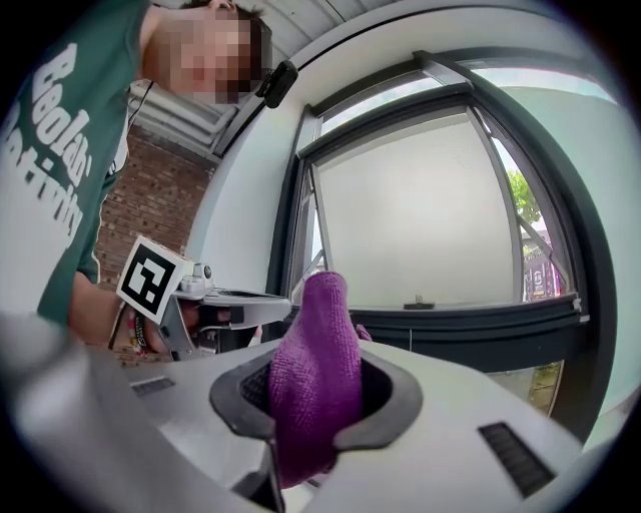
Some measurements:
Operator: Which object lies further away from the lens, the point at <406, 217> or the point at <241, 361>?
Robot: The point at <406, 217> is the more distant one.
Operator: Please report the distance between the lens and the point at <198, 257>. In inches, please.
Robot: The camera is 14.7 inches from the point at <198, 257>.
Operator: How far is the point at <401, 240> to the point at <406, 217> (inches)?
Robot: Looks like 3.5 inches.
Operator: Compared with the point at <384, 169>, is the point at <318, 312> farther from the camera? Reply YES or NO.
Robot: NO
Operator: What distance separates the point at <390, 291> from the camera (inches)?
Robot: Approximately 21.6 inches.
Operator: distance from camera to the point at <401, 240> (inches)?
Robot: It's roughly 20.7 inches from the lens.
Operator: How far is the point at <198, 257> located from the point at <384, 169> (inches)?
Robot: Approximately 29.3 inches.
